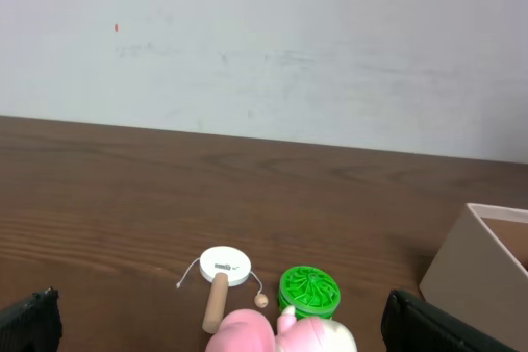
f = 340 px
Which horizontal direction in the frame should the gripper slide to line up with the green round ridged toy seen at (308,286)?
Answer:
right
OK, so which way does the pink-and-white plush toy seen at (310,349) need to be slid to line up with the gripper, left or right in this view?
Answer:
left
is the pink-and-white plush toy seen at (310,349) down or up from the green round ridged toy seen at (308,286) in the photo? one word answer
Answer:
down
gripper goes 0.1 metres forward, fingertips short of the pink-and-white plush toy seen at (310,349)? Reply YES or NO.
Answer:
NO
